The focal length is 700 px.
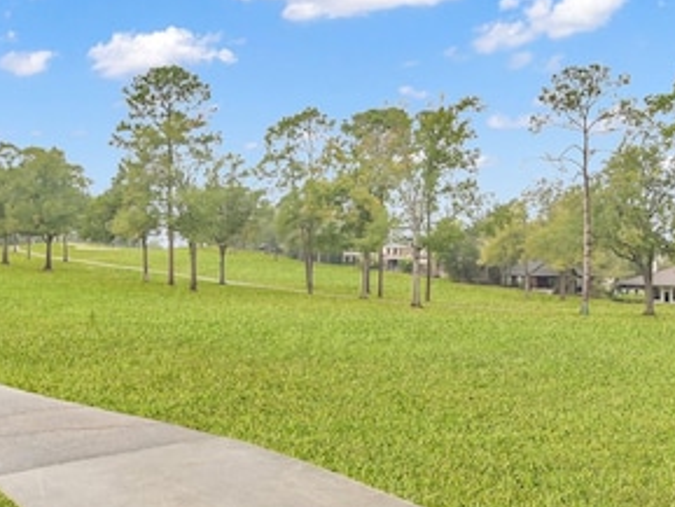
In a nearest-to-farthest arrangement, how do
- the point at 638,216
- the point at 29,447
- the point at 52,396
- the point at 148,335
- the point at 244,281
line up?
the point at 29,447
the point at 52,396
the point at 148,335
the point at 638,216
the point at 244,281

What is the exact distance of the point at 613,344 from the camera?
604 inches

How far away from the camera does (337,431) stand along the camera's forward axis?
6.74 meters

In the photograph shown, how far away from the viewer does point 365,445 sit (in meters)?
6.27

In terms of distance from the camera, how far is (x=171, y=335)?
13819 mm

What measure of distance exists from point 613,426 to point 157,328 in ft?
32.8

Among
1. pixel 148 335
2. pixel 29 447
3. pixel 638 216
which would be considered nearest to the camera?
pixel 29 447

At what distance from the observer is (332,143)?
3419cm

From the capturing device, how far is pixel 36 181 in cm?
3581

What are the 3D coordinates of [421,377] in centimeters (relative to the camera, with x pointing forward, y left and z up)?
(1006, -113, -174)

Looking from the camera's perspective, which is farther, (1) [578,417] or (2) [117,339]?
(2) [117,339]

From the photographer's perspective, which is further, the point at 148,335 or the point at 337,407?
the point at 148,335

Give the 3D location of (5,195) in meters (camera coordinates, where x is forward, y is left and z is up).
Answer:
(36.57, 18.15, 3.16)

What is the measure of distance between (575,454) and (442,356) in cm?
606

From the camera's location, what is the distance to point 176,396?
799cm

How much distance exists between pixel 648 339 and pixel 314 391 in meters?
10.7

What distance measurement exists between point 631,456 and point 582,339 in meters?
10.00

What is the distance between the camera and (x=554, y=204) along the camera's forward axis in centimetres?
5268

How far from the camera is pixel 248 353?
11769 millimetres

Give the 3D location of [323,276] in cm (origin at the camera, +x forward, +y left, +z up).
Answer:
(5638, 132, -191)

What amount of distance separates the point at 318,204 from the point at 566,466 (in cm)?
2792

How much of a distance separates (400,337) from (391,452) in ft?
29.6
